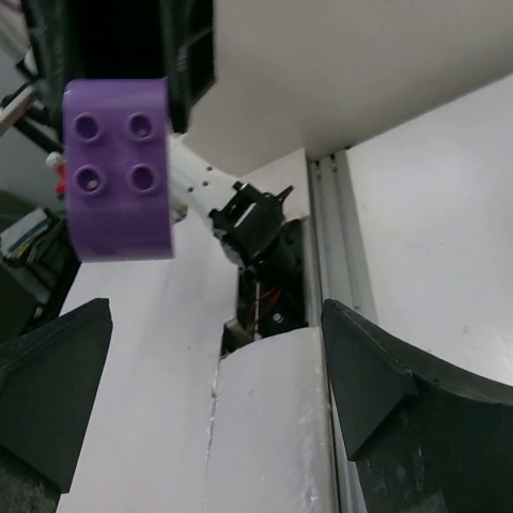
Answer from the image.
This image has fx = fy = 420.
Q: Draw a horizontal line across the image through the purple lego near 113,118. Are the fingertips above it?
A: No
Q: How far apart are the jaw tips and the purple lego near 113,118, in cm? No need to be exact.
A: Approximately 7 centimetres
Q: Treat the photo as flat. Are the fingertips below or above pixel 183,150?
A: Below
